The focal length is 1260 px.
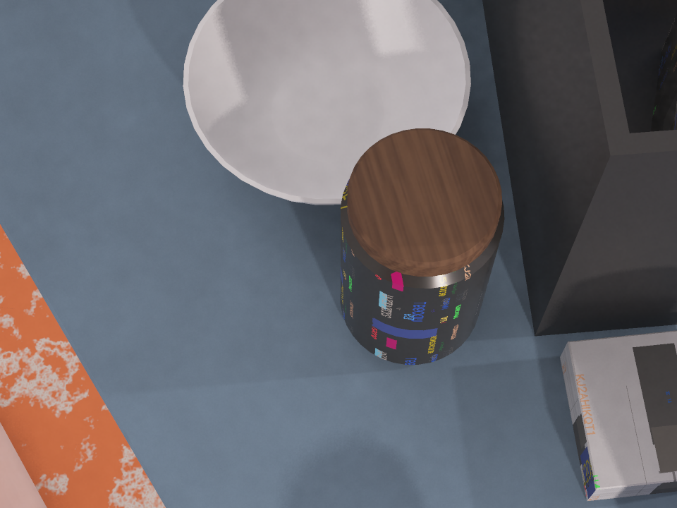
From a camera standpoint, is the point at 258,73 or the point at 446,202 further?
the point at 258,73

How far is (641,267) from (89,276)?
31.5cm

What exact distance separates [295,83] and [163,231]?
0.413ft

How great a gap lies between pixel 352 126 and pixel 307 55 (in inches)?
2.28

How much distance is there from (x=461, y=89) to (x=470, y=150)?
0.136 meters

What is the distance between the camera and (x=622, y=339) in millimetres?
690

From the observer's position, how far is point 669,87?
72.8 centimetres

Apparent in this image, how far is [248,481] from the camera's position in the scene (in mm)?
687

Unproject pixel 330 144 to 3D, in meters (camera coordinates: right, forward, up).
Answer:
(-0.005, 0.765, 0.066)

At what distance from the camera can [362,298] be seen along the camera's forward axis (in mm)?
646

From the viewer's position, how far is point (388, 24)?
78.1 cm

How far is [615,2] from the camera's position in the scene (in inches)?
31.80

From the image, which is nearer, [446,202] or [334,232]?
[446,202]

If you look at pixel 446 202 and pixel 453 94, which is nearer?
pixel 446 202

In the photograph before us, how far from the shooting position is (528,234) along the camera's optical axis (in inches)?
28.14

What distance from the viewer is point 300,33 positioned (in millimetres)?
788

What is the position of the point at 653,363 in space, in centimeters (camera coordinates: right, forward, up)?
(17.1, 68.4, -6.0)
